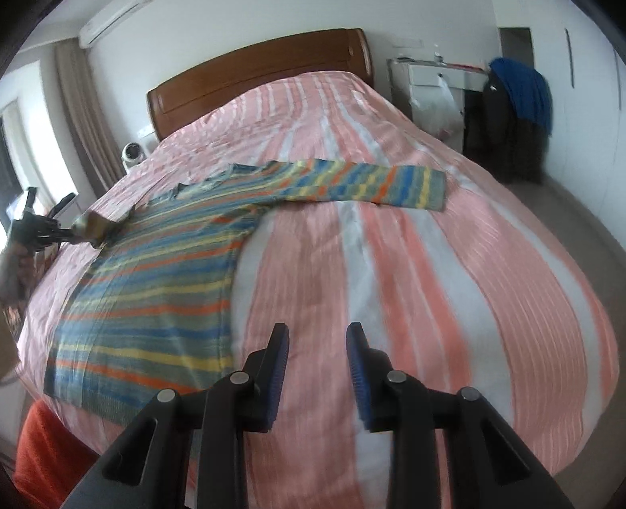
Operator: Order the spot at (x=238, y=195) and the spot at (x=481, y=147) by distance to the camera: which is closest?
Robot: The spot at (x=238, y=195)
Operator: In terms of distance from the camera, by what margin does the spot at (x=288, y=56) exceed the spot at (x=355, y=197)? Report lengths in centimetres. No need to be exact.
Robot: 103 cm
Operator: what is distance of the spot at (x=284, y=205) to the camera
Report lengths in centimetres. No need to be exact.
Robot: 34 cm
